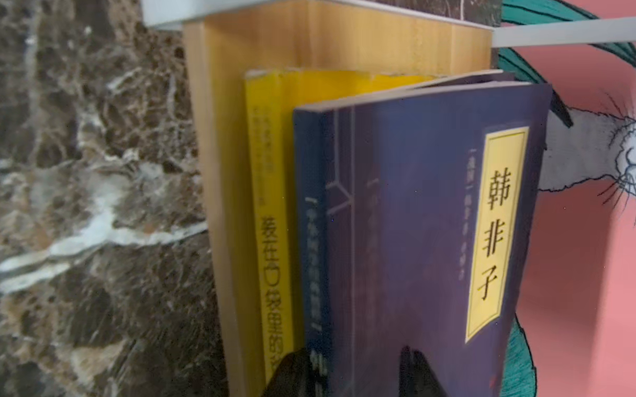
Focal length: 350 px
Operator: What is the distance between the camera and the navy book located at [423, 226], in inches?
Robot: 4.4 inches.
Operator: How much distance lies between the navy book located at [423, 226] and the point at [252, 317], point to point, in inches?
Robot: 2.4 inches.
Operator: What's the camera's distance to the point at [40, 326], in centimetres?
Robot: 11.4 centimetres.
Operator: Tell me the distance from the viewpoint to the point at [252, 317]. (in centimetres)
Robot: 11.9 centimetres.
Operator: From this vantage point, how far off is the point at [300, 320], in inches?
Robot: 4.4 inches.
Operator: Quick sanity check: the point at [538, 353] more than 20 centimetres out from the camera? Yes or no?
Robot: Yes.
